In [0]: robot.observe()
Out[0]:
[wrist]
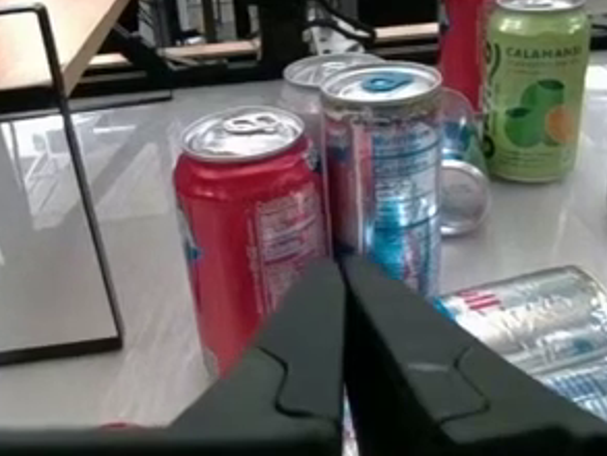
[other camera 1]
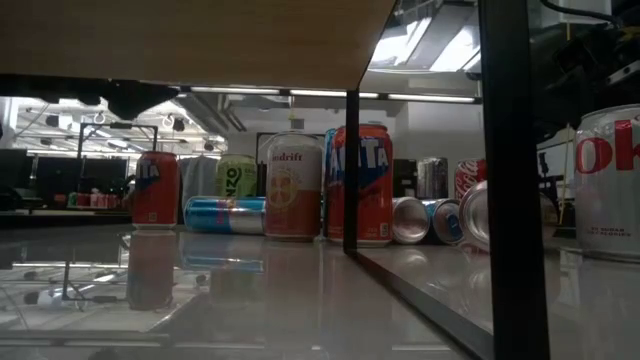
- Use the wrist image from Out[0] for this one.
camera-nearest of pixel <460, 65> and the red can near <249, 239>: the red can near <249, 239>
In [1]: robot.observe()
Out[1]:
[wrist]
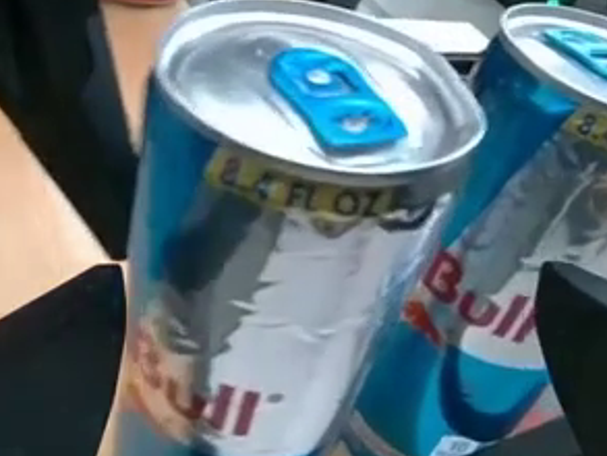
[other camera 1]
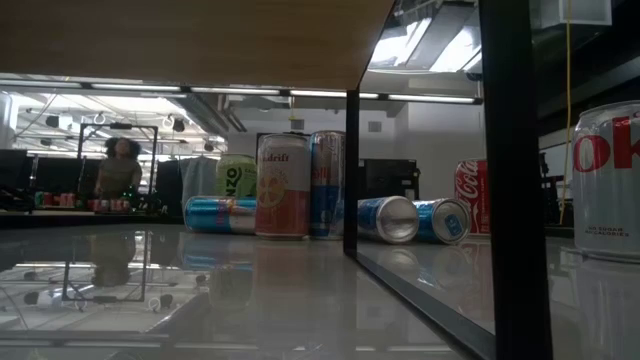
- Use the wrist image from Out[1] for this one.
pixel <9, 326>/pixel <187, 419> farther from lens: pixel <187, 419>
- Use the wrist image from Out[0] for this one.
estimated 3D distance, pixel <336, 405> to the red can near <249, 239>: 0.206m
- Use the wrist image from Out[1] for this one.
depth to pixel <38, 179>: 0.266m
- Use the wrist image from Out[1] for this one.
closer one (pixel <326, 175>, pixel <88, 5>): pixel <326, 175>
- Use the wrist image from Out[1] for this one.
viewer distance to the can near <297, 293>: 0.106m
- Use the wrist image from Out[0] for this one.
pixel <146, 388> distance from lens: 0.335m
